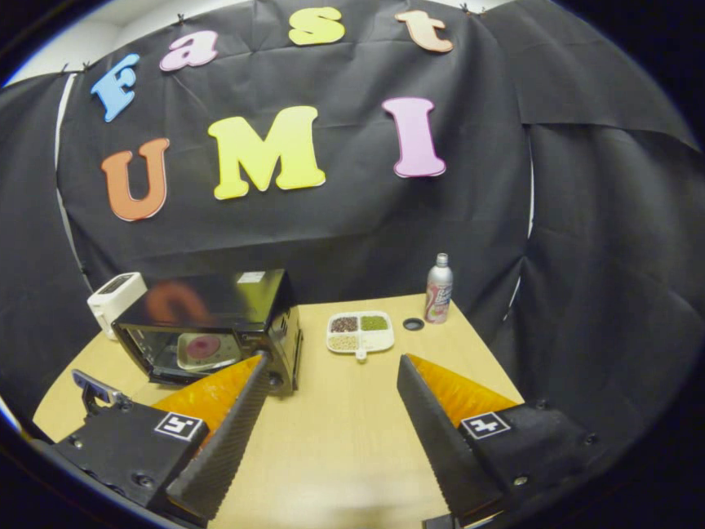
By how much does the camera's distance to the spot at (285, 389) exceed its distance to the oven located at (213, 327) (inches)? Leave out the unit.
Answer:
2.6
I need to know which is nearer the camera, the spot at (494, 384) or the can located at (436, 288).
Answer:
spot at (494, 384)
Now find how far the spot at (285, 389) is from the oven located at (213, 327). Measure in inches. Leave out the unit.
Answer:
7.7
